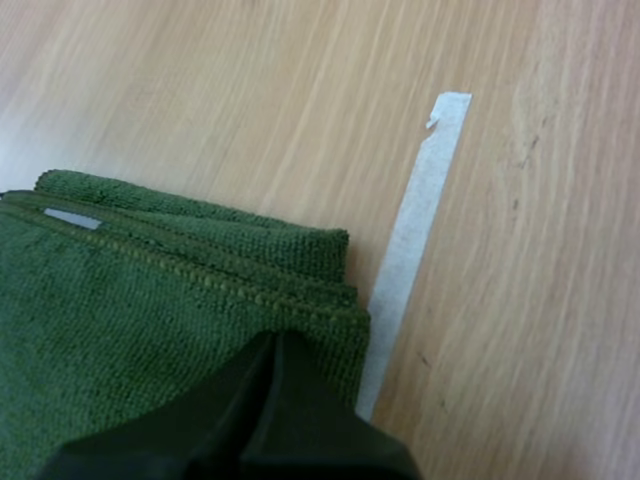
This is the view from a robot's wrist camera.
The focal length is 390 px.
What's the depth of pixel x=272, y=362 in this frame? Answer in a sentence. Pixel x=272, y=362 is at a depth of 3.8 inches.
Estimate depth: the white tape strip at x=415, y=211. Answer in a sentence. Looking through the camera, the white tape strip at x=415, y=211 is about 5.3 inches away.
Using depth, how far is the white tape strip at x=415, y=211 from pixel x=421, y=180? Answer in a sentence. Going straight from the white tape strip at x=415, y=211 to pixel x=421, y=180 covers 0.5 inches.
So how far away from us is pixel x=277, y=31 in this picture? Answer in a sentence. Pixel x=277, y=31 lies at roughly 7.0 inches from the camera.
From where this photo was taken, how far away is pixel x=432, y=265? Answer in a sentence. The camera sees pixel x=432, y=265 at a depth of 5.0 inches.
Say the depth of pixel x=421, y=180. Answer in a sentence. Looking through the camera, pixel x=421, y=180 is about 5.4 inches away.
